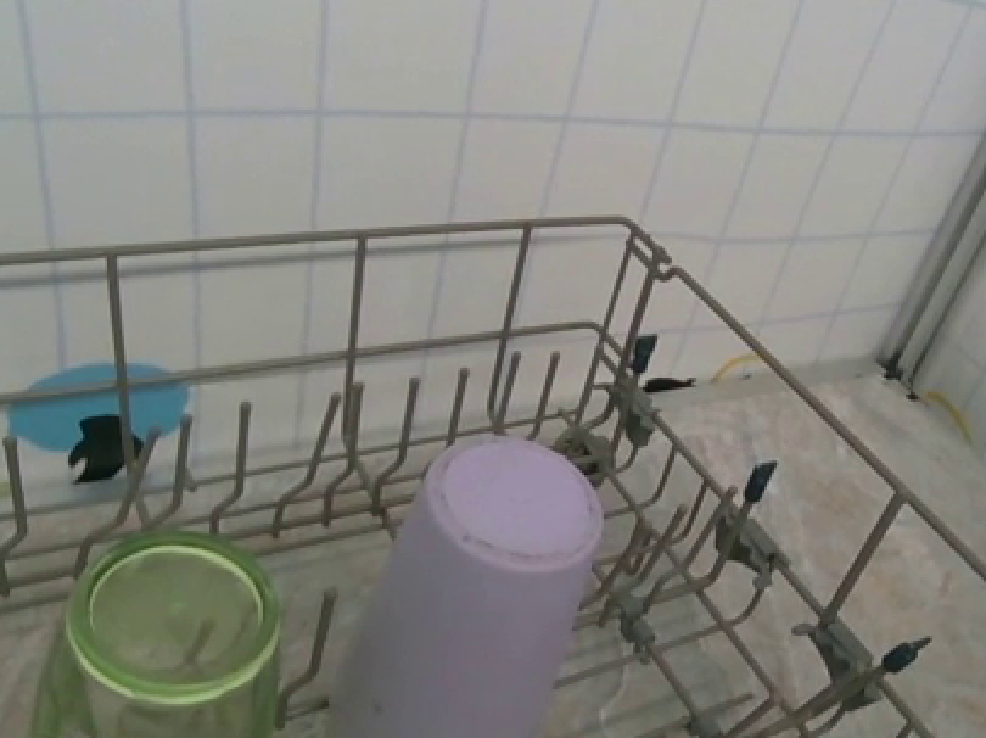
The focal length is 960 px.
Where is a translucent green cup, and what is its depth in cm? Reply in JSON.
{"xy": [161, 668], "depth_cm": 28.8}
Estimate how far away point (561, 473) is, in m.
0.33
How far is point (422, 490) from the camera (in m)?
0.31
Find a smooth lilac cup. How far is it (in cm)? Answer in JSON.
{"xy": [441, 697], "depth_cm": 33.2}
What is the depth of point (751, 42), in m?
0.56
